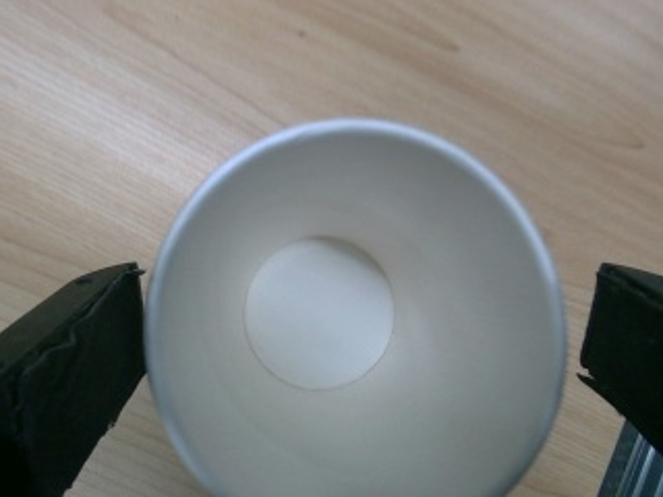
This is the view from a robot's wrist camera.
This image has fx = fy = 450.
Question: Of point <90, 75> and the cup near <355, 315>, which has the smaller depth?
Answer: The cup near <355, 315>.

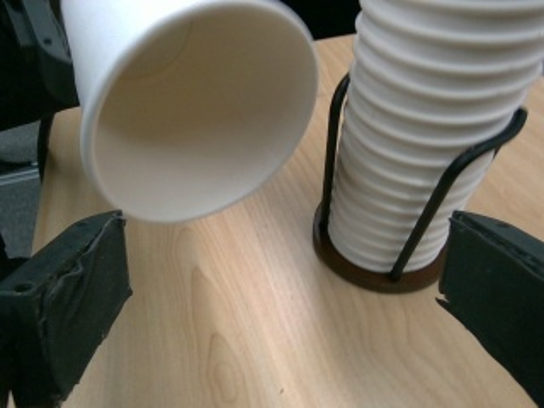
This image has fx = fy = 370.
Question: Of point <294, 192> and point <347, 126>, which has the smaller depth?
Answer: Point <347, 126>.

